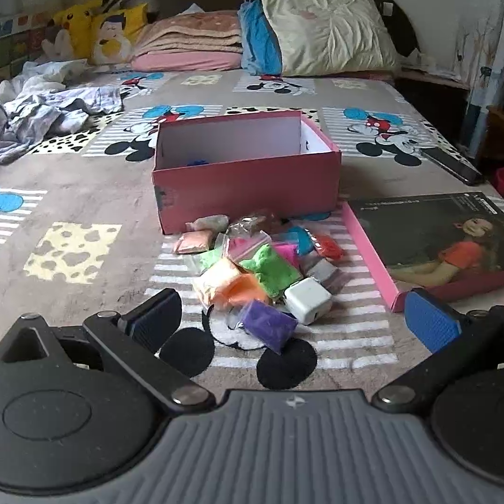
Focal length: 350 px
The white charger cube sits 387 mm from the camera.
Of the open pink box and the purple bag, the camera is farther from the open pink box.
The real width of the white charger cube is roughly 49 mm.
